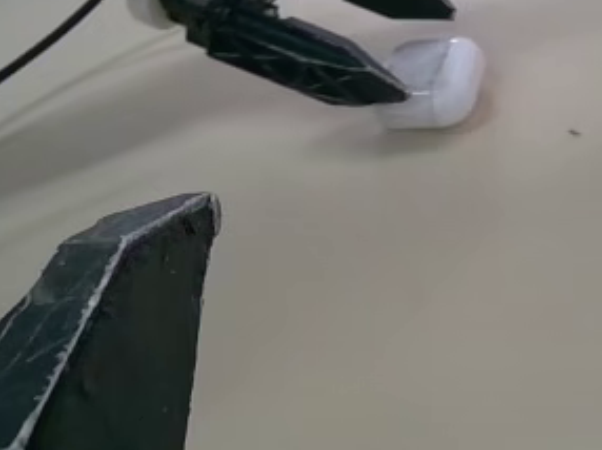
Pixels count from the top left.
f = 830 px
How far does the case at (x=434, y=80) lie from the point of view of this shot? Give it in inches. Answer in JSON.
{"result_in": 12.5}
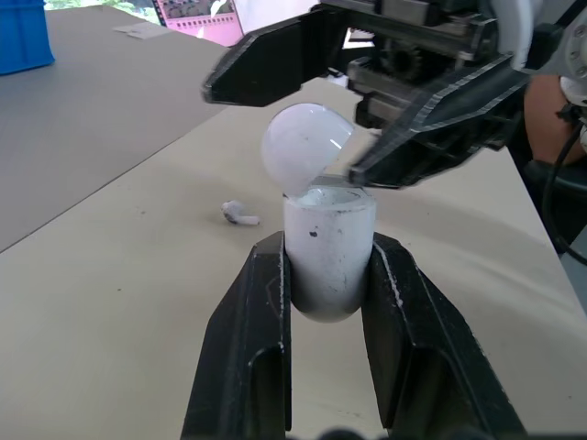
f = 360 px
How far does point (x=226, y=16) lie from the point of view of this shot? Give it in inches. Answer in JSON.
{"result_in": 43.0}
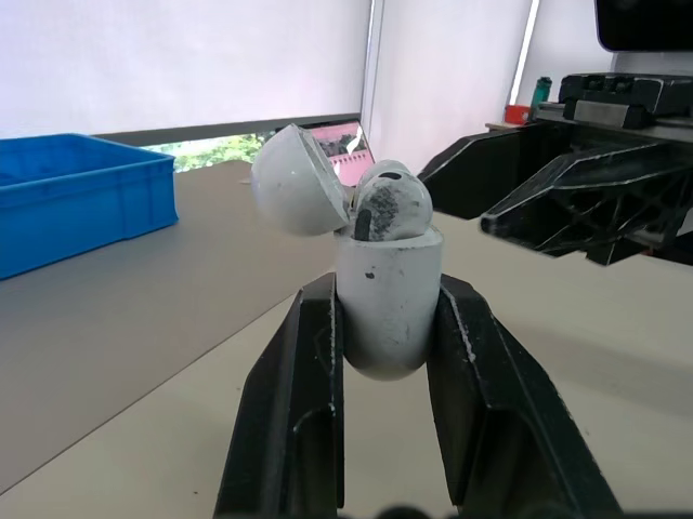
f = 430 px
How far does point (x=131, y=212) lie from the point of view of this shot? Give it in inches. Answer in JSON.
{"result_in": 18.5}
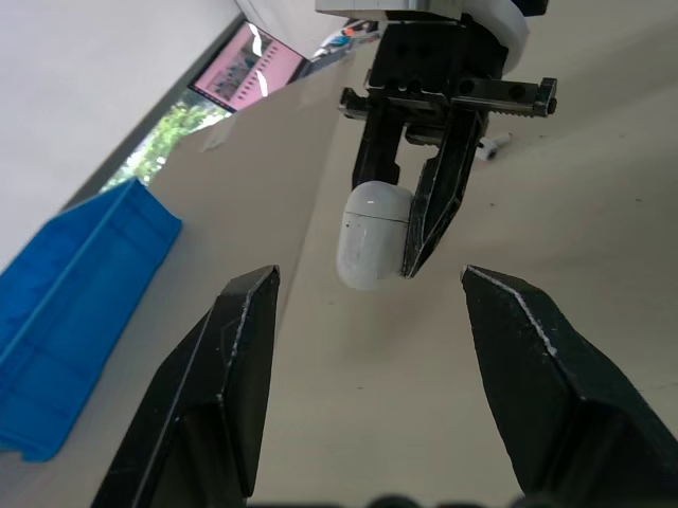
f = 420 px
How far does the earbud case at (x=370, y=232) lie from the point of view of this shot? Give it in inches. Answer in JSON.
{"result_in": 7.4}
